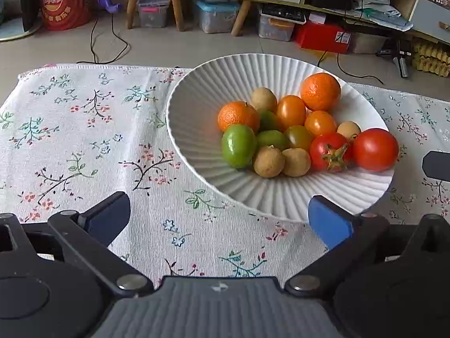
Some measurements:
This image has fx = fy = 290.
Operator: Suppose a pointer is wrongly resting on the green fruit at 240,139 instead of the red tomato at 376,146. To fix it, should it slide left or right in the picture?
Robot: right
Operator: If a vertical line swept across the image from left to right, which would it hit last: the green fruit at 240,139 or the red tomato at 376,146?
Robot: the red tomato
